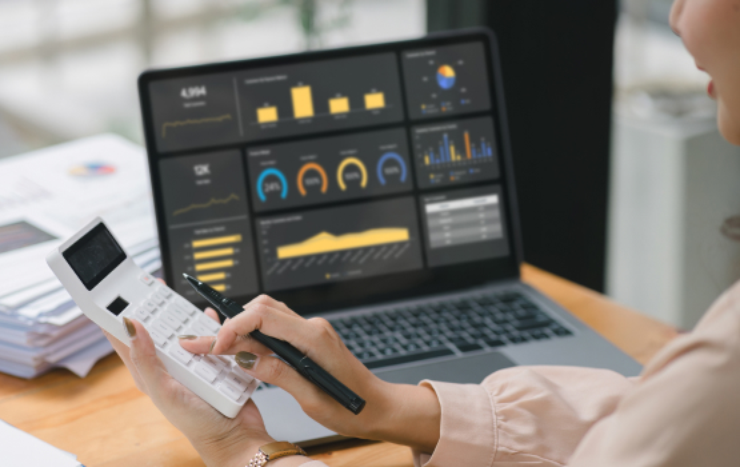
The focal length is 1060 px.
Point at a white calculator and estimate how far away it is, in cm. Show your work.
Pixel: (151, 308)
Edge pixels: (66, 242), (244, 402)
Apparent span = √((244 - 66)² + (402 - 242)²) = 239 px
Physical span ≈ 14.6 cm
Depth = focal length × physical span / apparent span = 1060 × 14.6 / 239 = 64.8 cm
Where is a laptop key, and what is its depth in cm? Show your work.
Pixel: (410, 358)
Edge pixels: (366, 366), (452, 351)
Apparent span = √((452 - 366)² + (366 - 351)²) = 87 px
Physical span ≈ 6.2 cm
Depth = focal length × physical span / apparent span = 1060 × 6.2 / 87 = 75.5 cm
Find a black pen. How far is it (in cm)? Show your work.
Pixel: (284, 351)
Edge pixels: (183, 274), (362, 410)
Apparent span = √((362 - 183)² + (410 - 274)²) = 225 px
Physical span ≈ 13.3 cm
Depth = focal length × physical span / apparent span = 1060 × 13.3 / 225 = 62.7 cm
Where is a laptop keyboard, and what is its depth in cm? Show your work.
Pixel: (444, 327)
Edge pixels: (343, 338), (564, 327)
Apparent span = √((564 - 343)² + (338 - 327)²) = 221 px
Physical span ≈ 16.4 cm
Depth = focal length × physical span / apparent span = 1060 × 16.4 / 221 = 78.7 cm
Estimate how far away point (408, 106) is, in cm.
82.7
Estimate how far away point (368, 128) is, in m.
0.820
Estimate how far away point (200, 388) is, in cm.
62.6
